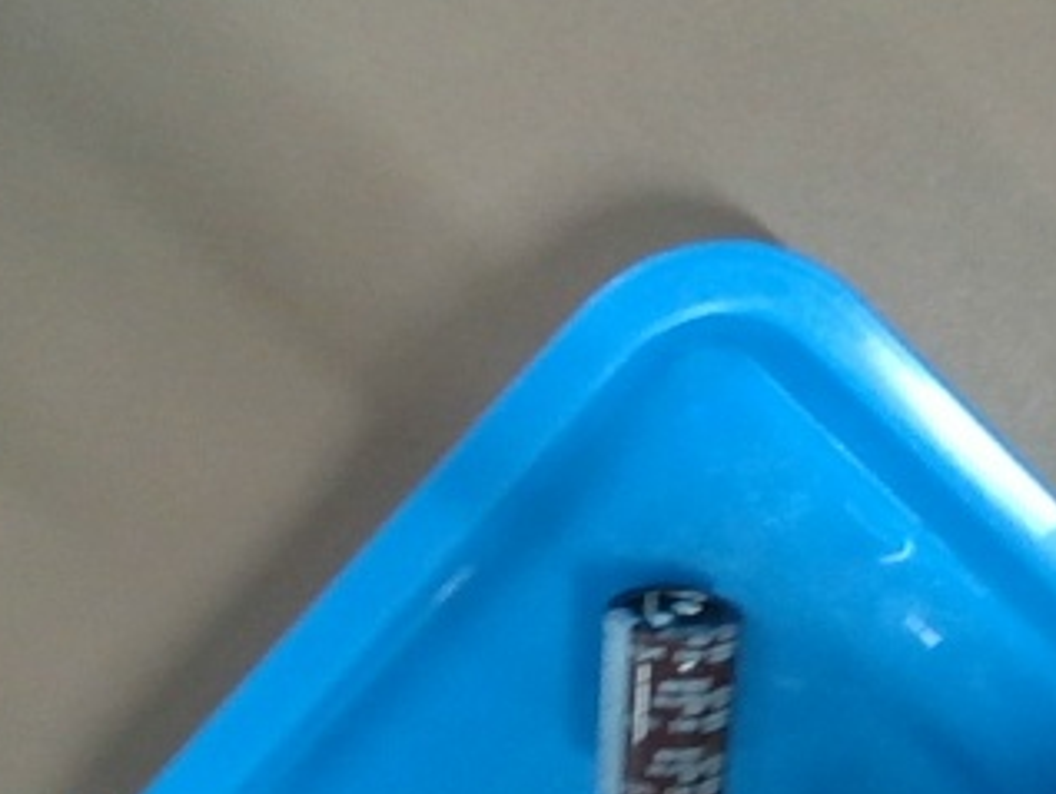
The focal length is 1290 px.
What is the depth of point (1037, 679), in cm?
30.8
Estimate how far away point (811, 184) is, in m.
0.268
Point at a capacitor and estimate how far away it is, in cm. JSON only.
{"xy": [669, 702], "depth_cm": 27.1}
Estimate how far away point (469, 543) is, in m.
0.262
